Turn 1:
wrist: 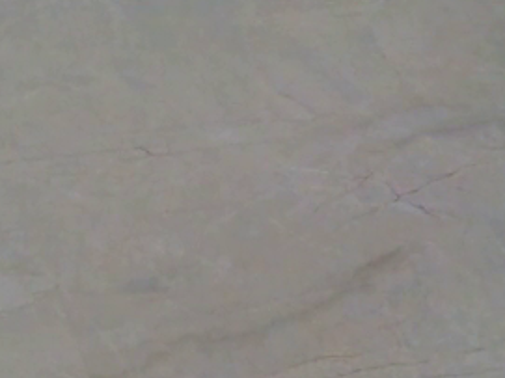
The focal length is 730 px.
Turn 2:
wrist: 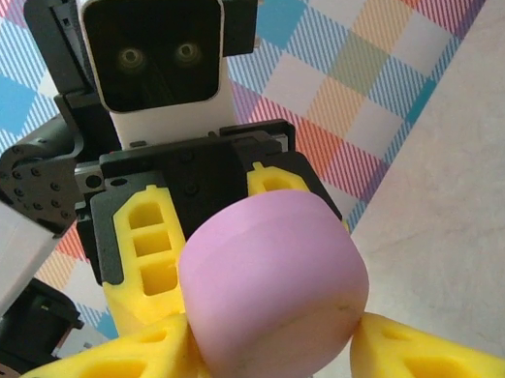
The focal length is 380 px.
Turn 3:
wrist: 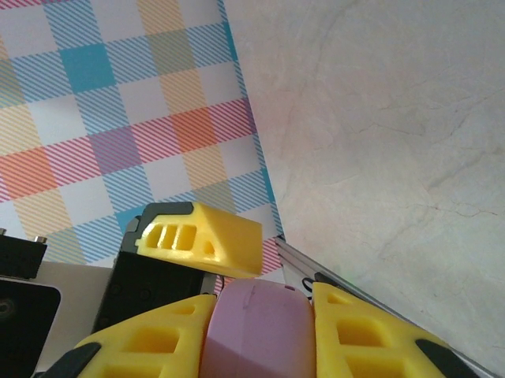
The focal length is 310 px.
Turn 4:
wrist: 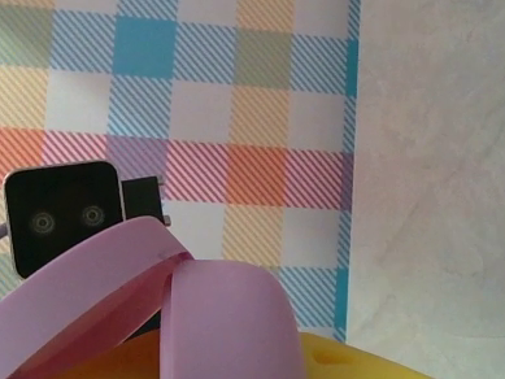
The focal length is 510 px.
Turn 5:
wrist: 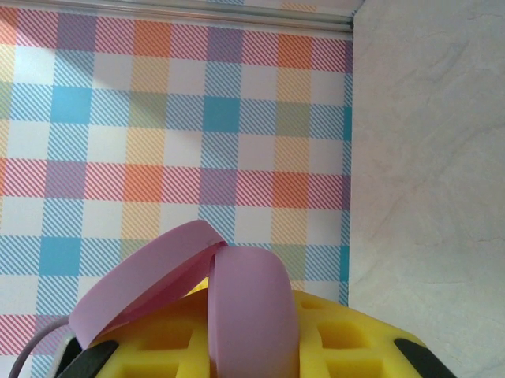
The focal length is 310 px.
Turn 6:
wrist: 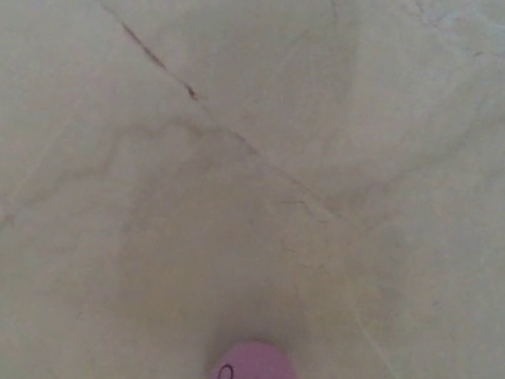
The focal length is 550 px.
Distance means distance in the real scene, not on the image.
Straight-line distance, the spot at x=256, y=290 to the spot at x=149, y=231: 0.9 inches.
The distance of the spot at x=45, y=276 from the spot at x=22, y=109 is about 1.3 inches.
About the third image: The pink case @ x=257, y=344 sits 2.6 inches from the camera.
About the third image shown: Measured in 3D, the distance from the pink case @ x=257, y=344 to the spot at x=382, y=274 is 14.5 inches.
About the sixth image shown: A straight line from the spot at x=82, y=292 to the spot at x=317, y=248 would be 1.8 inches long.
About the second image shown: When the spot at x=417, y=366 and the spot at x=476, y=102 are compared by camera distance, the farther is the spot at x=476, y=102.
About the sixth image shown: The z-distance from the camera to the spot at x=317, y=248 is 4.0 inches.
